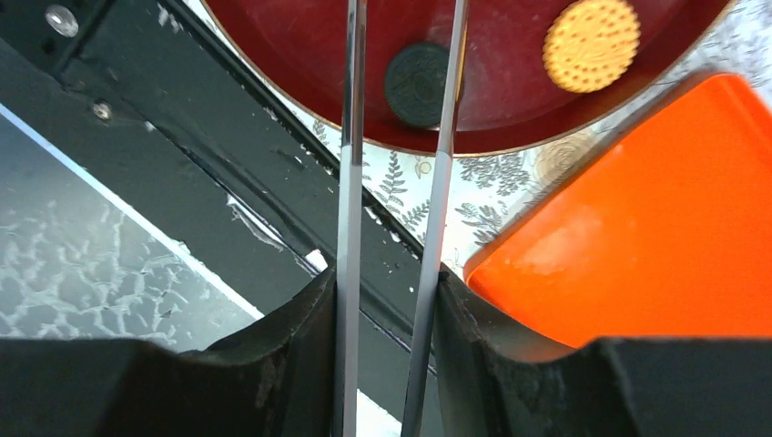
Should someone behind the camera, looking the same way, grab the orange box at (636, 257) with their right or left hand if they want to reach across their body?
Left
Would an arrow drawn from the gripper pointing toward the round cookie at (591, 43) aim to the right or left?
Right
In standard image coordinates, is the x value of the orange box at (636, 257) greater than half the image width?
Yes
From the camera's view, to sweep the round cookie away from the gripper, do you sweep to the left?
No
